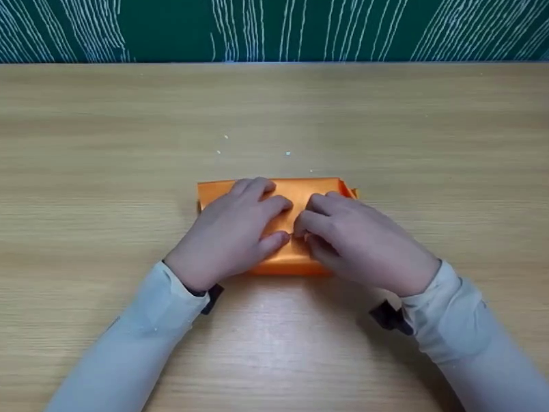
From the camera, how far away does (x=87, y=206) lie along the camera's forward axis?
52.8cm

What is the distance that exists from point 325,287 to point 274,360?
11.7 cm

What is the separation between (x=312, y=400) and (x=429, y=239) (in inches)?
10.87

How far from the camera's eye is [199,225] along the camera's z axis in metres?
0.379

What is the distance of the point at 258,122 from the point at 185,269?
345 millimetres

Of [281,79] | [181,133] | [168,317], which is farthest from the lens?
[281,79]

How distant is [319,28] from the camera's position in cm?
72.3

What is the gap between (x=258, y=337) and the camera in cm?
46.5

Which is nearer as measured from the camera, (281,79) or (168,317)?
(168,317)

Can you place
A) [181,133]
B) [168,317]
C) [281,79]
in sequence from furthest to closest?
[281,79], [181,133], [168,317]

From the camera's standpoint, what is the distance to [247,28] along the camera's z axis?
0.656 meters

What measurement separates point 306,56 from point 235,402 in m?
0.623

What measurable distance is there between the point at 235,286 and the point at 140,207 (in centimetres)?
19.0

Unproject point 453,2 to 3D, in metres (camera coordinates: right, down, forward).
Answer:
(0.297, -0.342, 0.643)

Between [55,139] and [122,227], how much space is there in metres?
0.221

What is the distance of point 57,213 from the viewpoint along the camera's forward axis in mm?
518

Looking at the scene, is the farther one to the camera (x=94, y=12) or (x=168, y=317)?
(x=94, y=12)

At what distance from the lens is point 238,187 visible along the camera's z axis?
1.407 ft

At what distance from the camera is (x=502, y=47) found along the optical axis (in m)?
0.741

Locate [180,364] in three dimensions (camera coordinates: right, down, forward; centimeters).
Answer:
(-11.8, 19.9, 44.3)

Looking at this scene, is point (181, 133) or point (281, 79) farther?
point (281, 79)

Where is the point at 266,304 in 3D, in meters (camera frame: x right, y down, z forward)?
(-0.011, 0.131, 0.485)

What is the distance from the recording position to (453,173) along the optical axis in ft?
1.950
